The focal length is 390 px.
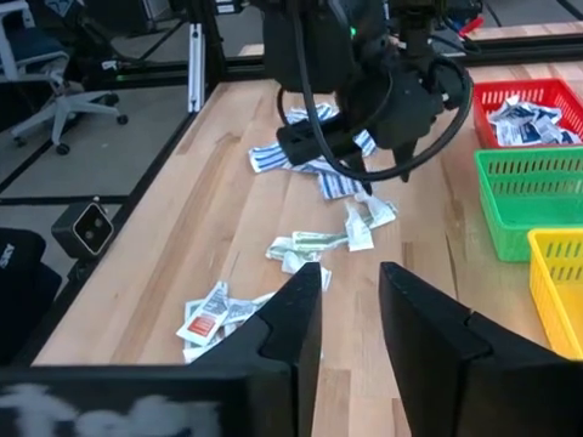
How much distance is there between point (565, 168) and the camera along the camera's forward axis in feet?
1.231

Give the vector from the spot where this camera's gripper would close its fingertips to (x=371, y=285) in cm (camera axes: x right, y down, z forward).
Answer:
(5.4, 4.3, 24.8)

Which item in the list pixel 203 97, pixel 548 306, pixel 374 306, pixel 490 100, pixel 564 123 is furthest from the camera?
pixel 203 97

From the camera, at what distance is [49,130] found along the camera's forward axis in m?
2.681

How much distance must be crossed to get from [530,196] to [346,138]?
0.696 feet

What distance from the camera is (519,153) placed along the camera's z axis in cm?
37.5

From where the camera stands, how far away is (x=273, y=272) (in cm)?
38.7

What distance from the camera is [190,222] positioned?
46.2 centimetres

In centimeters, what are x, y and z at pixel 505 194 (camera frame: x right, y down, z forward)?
(22.6, -2.5, 40.0)

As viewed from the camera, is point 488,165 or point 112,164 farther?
point 112,164

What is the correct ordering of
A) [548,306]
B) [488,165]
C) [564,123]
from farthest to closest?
[564,123]
[488,165]
[548,306]

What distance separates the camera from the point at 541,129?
0.398 meters

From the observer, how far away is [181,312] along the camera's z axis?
0.369 meters

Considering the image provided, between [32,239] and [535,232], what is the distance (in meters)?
0.970

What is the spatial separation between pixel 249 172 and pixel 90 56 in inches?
18.93

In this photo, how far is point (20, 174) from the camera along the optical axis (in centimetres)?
235.6

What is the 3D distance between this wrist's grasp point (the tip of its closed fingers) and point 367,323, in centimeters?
23.6

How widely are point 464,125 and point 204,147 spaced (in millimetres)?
366

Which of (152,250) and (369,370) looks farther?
(152,250)

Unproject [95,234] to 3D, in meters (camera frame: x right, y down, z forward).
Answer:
(-0.204, 0.017, 0.428)

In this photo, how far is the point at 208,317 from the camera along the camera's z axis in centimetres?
35.2

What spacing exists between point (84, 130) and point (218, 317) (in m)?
2.701

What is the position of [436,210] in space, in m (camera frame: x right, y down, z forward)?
(0.155, -0.009, 0.412)

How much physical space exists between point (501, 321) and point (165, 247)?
0.335 metres

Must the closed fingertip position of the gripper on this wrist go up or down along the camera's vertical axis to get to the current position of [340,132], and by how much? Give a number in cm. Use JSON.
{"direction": "up", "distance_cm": 9.4}

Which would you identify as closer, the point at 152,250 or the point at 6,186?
the point at 152,250

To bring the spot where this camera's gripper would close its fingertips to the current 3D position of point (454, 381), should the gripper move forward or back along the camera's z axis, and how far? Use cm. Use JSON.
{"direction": "back", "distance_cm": 4.7}
